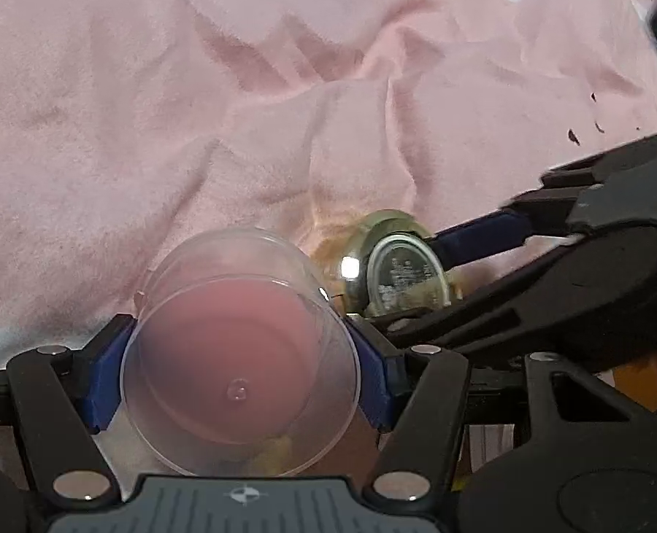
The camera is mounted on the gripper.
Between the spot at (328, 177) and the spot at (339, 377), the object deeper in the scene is the spot at (328, 177).
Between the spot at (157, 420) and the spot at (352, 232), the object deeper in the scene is the spot at (352, 232).
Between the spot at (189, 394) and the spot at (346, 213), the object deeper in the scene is the spot at (346, 213).
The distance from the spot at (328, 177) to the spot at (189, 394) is 16.4 cm.
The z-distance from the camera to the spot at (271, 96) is 26.5 cm.
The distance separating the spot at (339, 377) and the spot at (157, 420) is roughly 4.5 cm.
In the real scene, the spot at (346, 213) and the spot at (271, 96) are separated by 7.0 cm, point to point.
